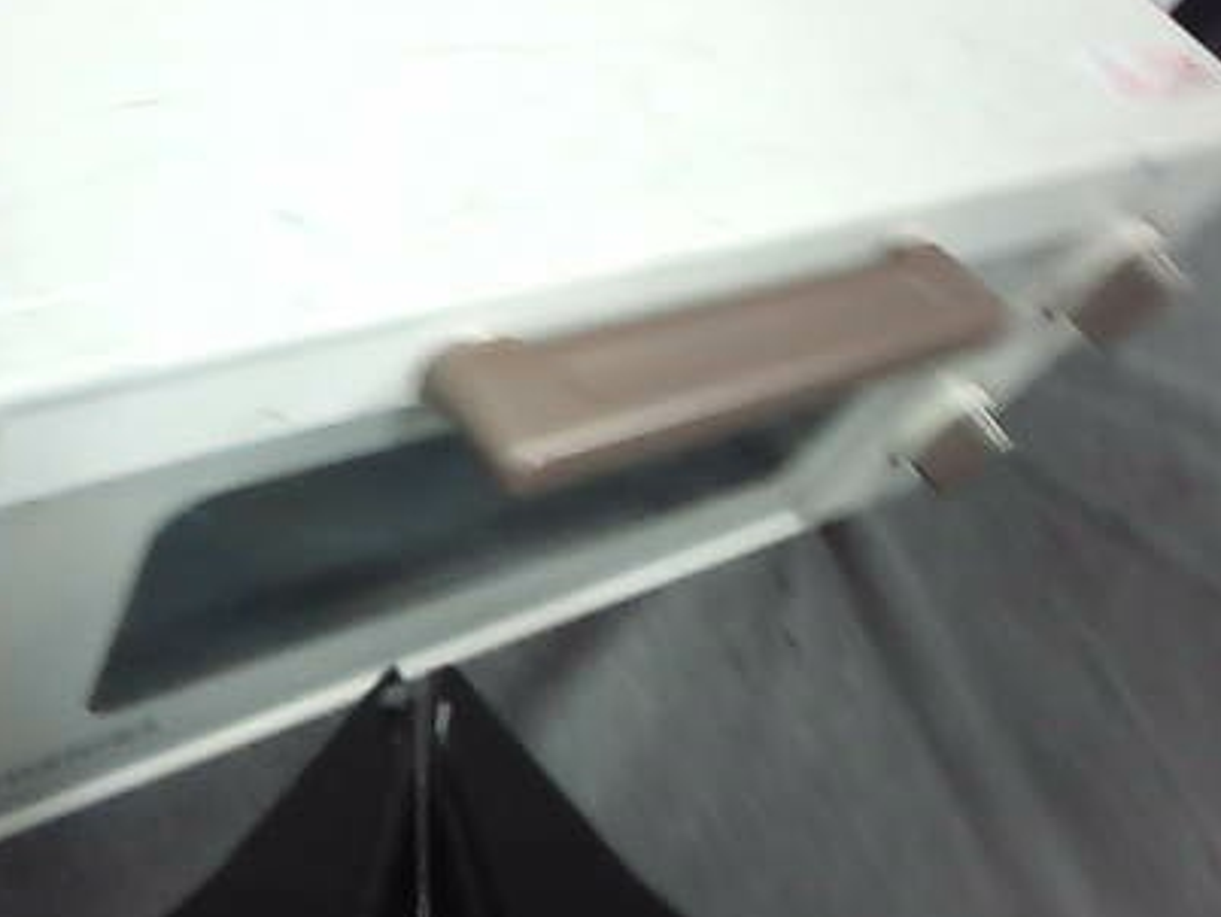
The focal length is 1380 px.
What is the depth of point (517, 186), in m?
0.25
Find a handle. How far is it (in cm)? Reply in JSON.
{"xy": [572, 408], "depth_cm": 23.5}
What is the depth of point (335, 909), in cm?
8.9
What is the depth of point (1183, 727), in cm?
50.8
